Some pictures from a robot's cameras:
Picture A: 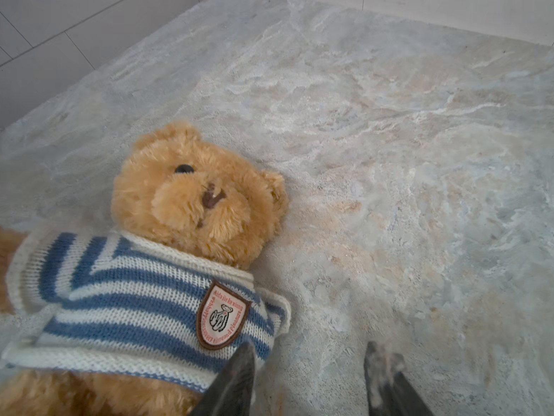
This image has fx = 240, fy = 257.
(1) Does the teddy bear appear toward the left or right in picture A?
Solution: left
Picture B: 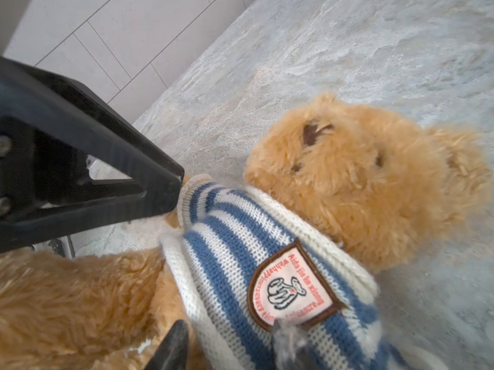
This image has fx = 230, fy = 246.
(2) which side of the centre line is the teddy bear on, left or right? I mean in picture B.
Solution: right
